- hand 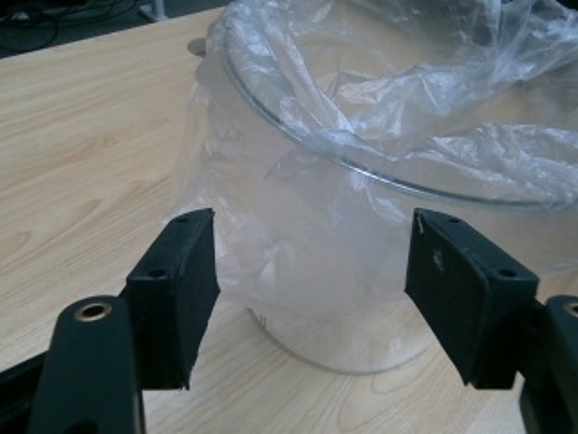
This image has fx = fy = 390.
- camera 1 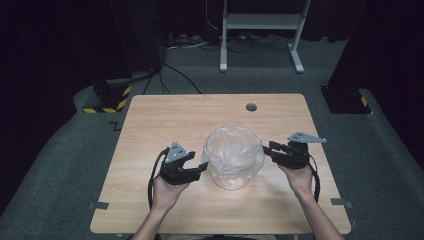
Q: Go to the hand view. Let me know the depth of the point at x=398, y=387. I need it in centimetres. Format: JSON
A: {"answer_cm": 23}
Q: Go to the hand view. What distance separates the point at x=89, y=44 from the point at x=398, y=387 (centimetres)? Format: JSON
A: {"answer_cm": 46}
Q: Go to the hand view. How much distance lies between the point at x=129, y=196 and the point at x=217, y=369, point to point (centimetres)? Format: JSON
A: {"answer_cm": 15}
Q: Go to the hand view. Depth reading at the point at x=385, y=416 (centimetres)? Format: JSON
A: {"answer_cm": 22}
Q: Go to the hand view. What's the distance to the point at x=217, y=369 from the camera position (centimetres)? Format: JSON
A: {"answer_cm": 22}
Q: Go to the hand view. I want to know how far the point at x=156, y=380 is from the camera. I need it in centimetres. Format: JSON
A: {"answer_cm": 7}
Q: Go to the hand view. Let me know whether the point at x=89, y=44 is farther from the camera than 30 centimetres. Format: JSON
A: {"answer": true}
